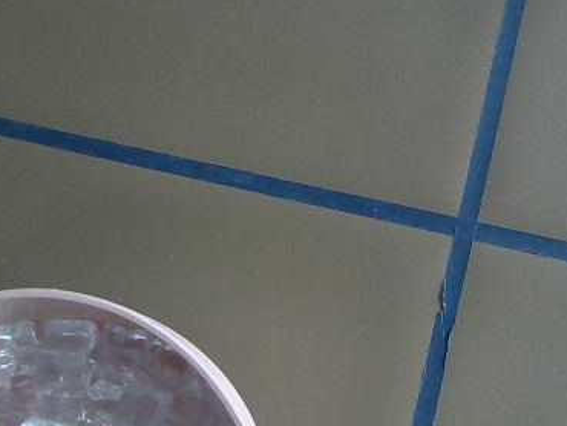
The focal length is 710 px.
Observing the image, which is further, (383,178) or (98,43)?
(98,43)

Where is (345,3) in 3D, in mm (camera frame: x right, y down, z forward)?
(34, -114, 382)

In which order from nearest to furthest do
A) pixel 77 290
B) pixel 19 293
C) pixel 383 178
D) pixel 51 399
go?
pixel 19 293 < pixel 51 399 < pixel 383 178 < pixel 77 290

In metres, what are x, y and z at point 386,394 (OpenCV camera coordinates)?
(0.053, 0.093, 0.363)

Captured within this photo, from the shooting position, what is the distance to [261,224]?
382 millimetres

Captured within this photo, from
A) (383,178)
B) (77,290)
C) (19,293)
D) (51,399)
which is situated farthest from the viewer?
(77,290)

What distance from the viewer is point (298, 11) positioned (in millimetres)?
387

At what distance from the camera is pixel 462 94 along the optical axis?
14.40 inches

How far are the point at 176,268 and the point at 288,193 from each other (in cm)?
7.2

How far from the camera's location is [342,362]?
368 millimetres

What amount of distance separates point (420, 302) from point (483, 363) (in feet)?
0.144

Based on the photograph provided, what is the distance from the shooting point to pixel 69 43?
0.411m

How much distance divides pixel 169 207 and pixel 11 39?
13.6 centimetres

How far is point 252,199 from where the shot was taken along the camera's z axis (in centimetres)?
38.4

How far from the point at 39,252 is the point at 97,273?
3.6 cm

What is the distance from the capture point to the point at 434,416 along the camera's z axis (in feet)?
1.172

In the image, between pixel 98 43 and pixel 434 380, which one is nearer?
pixel 434 380

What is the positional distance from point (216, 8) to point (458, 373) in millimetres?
236

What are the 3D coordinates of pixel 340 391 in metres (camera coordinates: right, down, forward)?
(0.030, 0.092, 0.367)

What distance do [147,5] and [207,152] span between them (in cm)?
9.1

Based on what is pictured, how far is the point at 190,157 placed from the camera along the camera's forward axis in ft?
1.288

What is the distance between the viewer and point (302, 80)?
1.257ft

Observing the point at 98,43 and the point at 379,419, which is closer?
the point at 379,419
